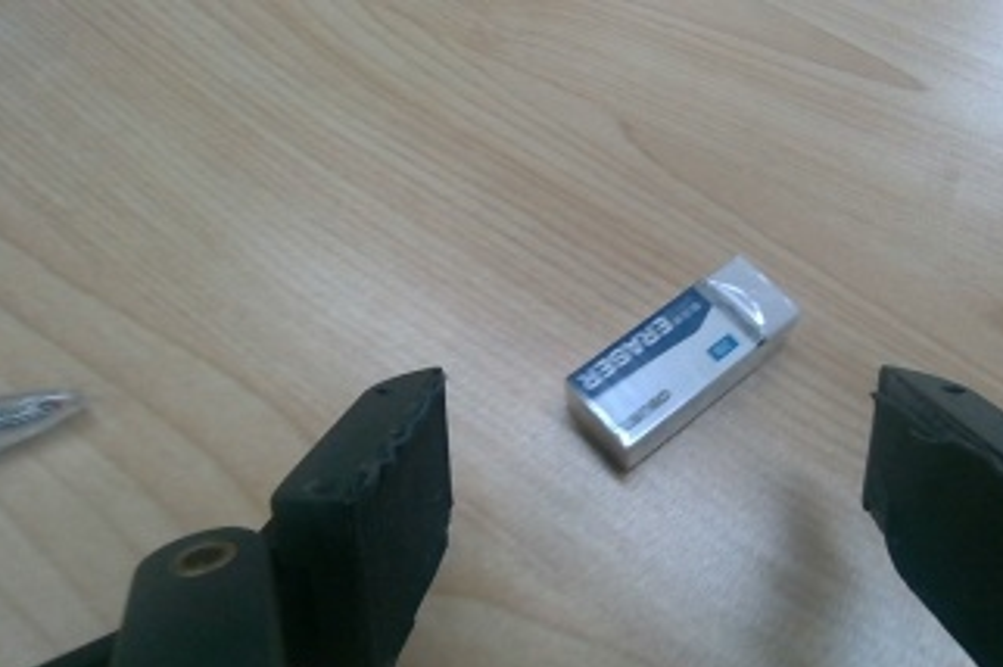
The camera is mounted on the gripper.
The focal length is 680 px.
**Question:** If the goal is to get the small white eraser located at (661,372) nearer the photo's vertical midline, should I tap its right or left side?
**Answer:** Right

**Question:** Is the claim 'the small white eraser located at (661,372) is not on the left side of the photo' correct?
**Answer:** Yes

